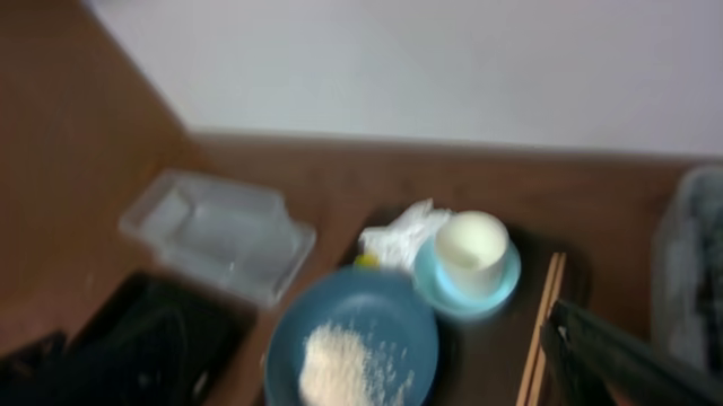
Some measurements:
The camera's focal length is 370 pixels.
Question: To group a napkin with the white cup, which side of the photo, left or right, should it be placed on? Return JSON.
Answer: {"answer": "right"}

Question: If the image centre were the origin and the x-axis pointed left, would the white cup's x value be positive or negative? Return JSON.
Answer: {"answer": "negative"}

